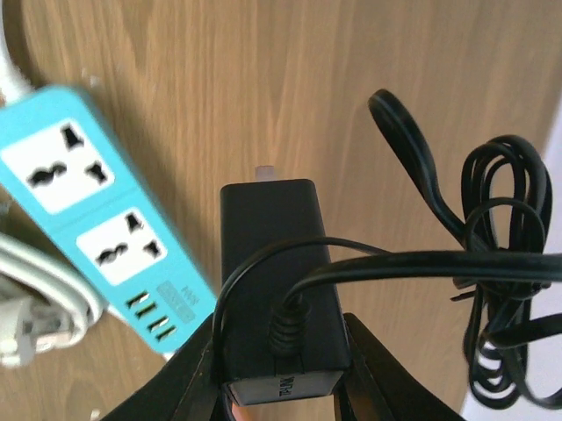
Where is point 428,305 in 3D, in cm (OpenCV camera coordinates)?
(15.3, 9.9, 36.0)

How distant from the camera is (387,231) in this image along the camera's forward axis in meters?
0.297

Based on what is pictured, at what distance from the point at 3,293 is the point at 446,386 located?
18.93 inches

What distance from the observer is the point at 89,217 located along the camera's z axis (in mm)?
168

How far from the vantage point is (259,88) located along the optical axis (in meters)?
0.209

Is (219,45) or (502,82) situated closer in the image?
(219,45)

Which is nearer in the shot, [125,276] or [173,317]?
[125,276]

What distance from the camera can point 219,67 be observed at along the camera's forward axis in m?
0.196

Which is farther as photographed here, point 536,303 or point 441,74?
point 536,303

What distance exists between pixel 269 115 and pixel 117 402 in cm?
23.3

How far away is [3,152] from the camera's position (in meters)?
0.144

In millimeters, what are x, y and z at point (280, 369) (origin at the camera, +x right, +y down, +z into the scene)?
(0, 29, 62)

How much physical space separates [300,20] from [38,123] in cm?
15.1

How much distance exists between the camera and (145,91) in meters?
0.186

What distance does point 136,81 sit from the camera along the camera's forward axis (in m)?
0.182

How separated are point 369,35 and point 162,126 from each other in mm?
146

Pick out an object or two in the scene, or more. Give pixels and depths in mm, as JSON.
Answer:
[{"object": "black plug", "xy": [268, 263], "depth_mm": 75}]

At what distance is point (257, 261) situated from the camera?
0.069 m
